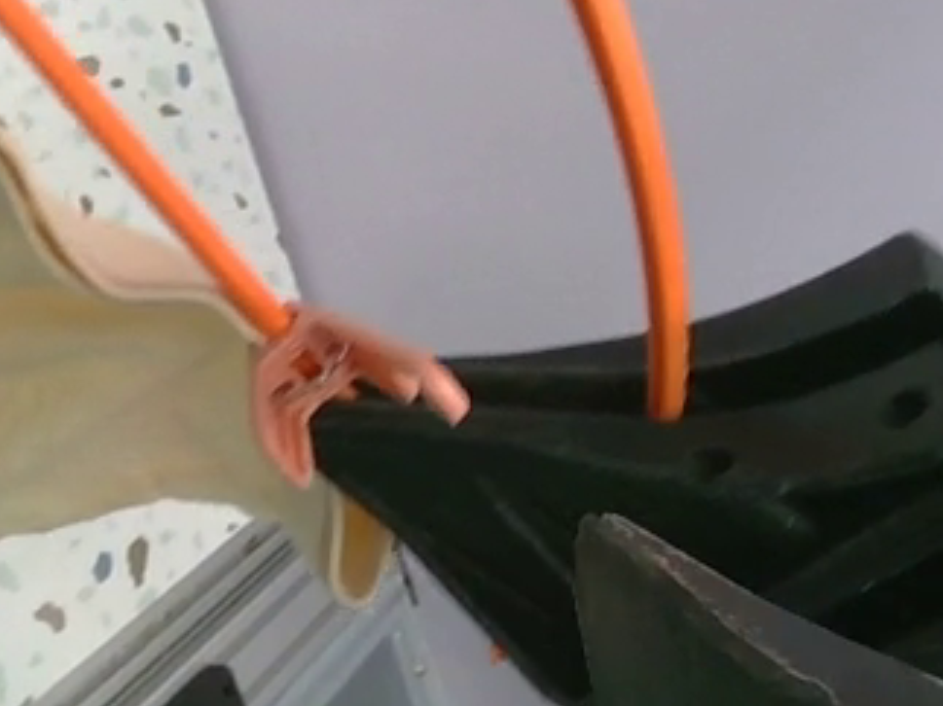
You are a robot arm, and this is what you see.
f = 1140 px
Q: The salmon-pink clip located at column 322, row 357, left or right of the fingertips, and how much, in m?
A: 0.012 metres right
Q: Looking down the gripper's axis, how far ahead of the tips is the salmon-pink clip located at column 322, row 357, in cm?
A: 6.9 centimetres
